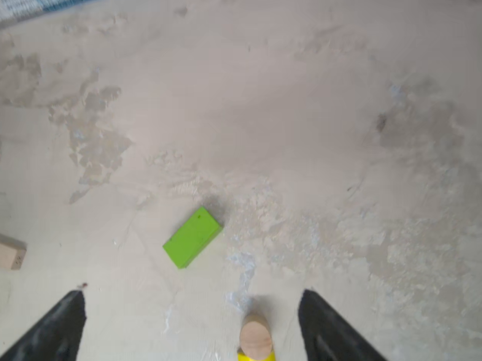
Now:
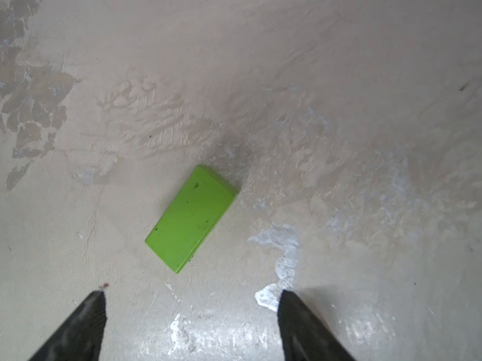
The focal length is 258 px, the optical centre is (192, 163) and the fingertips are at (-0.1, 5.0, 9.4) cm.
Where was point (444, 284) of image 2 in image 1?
[335, 301]
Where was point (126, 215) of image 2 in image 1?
[149, 233]
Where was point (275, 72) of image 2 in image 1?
[252, 162]
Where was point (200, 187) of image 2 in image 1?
[201, 218]
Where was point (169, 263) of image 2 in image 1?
[177, 262]
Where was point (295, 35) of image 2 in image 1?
[265, 144]
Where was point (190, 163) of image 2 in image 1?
[196, 206]
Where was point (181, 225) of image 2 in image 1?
[186, 239]
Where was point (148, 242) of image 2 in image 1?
[164, 247]
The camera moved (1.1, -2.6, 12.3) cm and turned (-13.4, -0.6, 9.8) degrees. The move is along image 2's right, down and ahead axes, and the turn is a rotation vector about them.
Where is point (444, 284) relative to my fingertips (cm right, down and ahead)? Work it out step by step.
Match in image 1: (335, 301)
Lens distortion: small
With the camera's turn undone = (335, 301) rotated by (13.4, 0.6, -9.8) degrees = (342, 208)
Disparity in x = 342 - 444 = -102 px
Pixels from centre = 342 - 192 = 150 px
Depth = (focal length * move right - pixels from centre * move ahead) / disparity = (258 * 1.1 - 150 * 12.3) / (-102) = (283.8 - 1845) / (-102) = -1561.2 / (-102) = 15.3 cm
Right of the camera ~ 15.0 cm
Down from the camera ~ 6.8 cm
Offset = (right, down, depth) - fingertips = (15.0, 6.8, 15.3) - (-0.1, 5.0, 9.4) = (15.1, 1.8, 5.9) cm
Between the fingers? no
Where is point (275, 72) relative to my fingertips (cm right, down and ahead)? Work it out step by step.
Match in image 1: (252, 162)
Lens distortion: small
With the camera's turn undone = (252, 162) rotated by (13.4, 0.6, -9.8) degrees = (251, 90)
Disparity in x = 251 - 275 = -24 px
Pixels from centre = 251 - 192 = 59 px
Depth = (focal length * move right - pixels from centre * move ahead) / disparity = (258 * 1.1 - 59 * 12.3) / (-24) = (283.8 - 725.7) / (-24) = -441.9 / (-24) = 18.4 cm
Right of the camera ~ 5.9 cm
Down from the camera ~ -6.1 cm
Offset = (right, down, depth) - fingertips = (5.9, -6.1, 18.4) - (-0.1, 5.0, 9.4) = (6.0, -11.1, 9.0) cm
Between the fingers? no
